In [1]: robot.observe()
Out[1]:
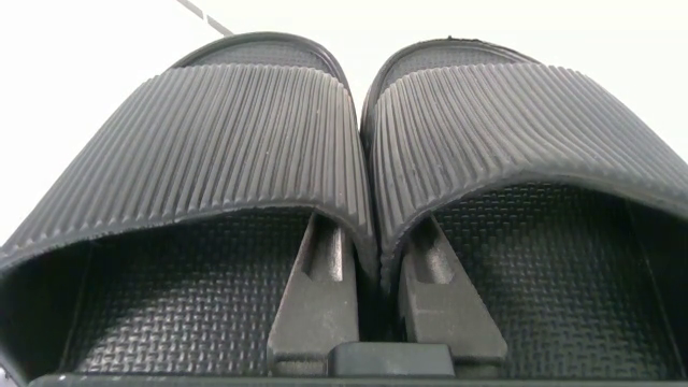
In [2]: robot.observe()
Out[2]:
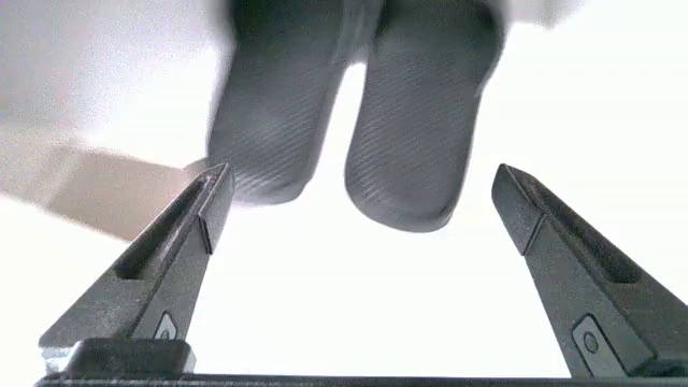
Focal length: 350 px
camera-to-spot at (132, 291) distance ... 69 mm
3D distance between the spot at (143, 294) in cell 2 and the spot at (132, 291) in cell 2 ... 2 mm
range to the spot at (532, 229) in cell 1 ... 108 mm
